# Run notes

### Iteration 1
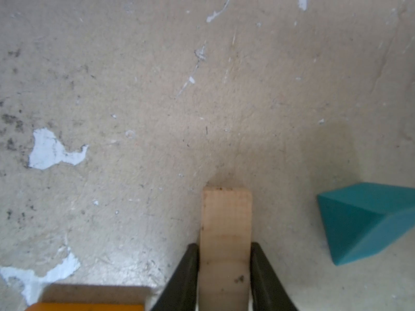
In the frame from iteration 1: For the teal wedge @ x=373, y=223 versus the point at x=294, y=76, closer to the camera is the teal wedge @ x=373, y=223.

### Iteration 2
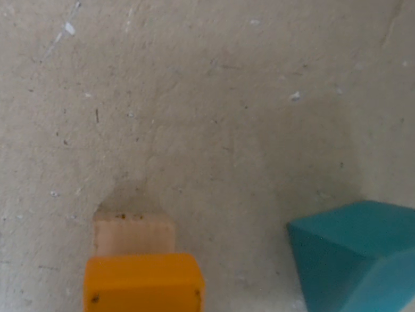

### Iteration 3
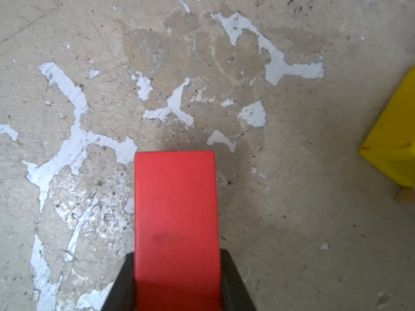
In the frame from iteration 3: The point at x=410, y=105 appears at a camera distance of 5.0 in.
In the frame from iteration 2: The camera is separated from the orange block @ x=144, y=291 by 3.3 in.
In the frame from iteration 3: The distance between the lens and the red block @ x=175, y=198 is 3.1 in.
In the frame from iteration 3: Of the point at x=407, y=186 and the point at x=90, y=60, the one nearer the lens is the point at x=90, y=60.
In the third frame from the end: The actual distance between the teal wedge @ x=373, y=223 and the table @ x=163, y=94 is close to 4.4 in.
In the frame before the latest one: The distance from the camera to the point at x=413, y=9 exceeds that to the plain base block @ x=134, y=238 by 1.4 in.
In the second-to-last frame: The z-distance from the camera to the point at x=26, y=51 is 4.2 in.
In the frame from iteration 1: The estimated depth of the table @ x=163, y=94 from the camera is 4.0 in.
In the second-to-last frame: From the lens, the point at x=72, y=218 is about 4.4 in away.
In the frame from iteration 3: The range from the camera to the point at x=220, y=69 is 5.1 in.
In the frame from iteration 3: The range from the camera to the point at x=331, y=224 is 5.4 in.
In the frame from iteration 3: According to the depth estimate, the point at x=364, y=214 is 5.5 in from the camera.
